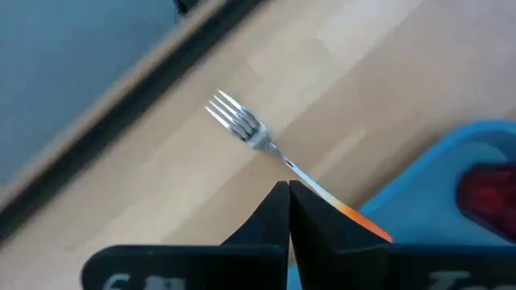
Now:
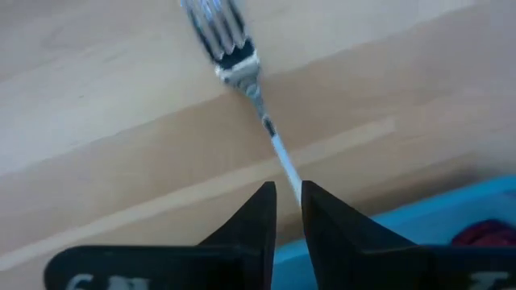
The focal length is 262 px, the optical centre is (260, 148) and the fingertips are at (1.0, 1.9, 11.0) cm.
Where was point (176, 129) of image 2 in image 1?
[237, 186]
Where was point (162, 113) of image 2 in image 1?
[226, 180]
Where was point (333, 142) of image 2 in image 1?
[332, 155]
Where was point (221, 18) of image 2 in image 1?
[240, 117]
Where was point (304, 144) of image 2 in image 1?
[315, 164]
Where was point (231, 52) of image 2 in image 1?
[251, 132]
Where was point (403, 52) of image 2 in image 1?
[347, 89]
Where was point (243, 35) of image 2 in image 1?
[255, 120]
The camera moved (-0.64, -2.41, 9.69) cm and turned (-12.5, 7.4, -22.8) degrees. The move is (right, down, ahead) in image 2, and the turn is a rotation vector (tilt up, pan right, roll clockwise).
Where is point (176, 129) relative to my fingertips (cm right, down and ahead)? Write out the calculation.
Same point in image 1: (237, 186)
Lens distortion: small
Corrected for the turn = (237, 186) rotated by (12.5, -7.4, 22.8) degrees = (201, 111)
Shift in x = 201 - 176 = 25 px
Pixels from centre = 201 - 260 = -59 px
Depth = (focal length × move right - pixels from centre × move ahead) / shift = (262 × (-0.64) - (-59) × 9.69) / 25 = (-167.68 - (-571.71)) / 25 = 404.03 / 25 = 16.2 cm
Right of the camera = (x - centre x) × depth / focal length = (176 - 260) × 16.2 / 262 = -5.2 cm
Down from the camera = (y - centre y) × depth / focal length = (129 - 148) × 16.2 / 262 = -1.2 cm
Offset = (right, down, depth) - fingertips = (-5.2, -1.2, 16.2) - (1.0, 1.9, 11.0) = (-6.2, -3.1, 5.2) cm
Between the fingers? no
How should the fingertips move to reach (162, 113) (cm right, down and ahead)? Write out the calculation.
Same point in image 1: (226, 180)
Lens distortion: small
Corrected for the turn = (226, 180) rotated by (12.5, -7.4, 22.8) degrees = (193, 101)
Shift in x = 193 - 162 = 31 px
Pixels from centre = 193 - 260 = -67 px
Depth = (focal length × move right - pixels from centre × move ahead) / shift = (262 × (-0.64) - (-67) × 9.69) / 31 = (-167.68 - (-649.23)) / 31 = 481.55 / 31 = 15.5 cm
Right of the camera = (x - centre x) × depth / focal length = (162 - 260) × 15.5 / 262 = -5.8 cm
Down from the camera = (y - centre y) × depth / focal length = (113 - 148) × 15.5 / 262 = -2.1 cm
Offset = (right, down, depth) - fingertips = (-5.8, -2.1, 15.5) - (1.0, 1.9, 11.0) = (-6.8, -4.0, 4.5) cm
Between the fingers? no
